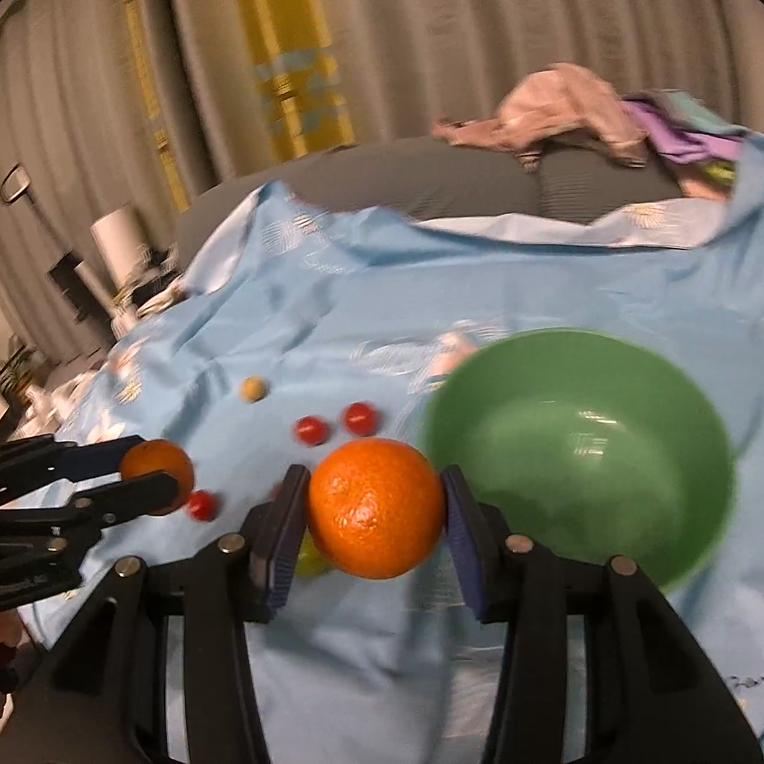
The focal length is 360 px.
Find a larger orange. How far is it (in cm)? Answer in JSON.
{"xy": [375, 492], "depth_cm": 9.5}
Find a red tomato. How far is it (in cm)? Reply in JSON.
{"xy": [362, 417], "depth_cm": 30.7}
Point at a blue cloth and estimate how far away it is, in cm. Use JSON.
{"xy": [339, 308], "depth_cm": 49.1}
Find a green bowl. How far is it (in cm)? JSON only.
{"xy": [597, 446], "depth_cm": 24.8}
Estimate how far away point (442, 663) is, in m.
0.15
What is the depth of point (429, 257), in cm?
56.2
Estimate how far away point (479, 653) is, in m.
0.16
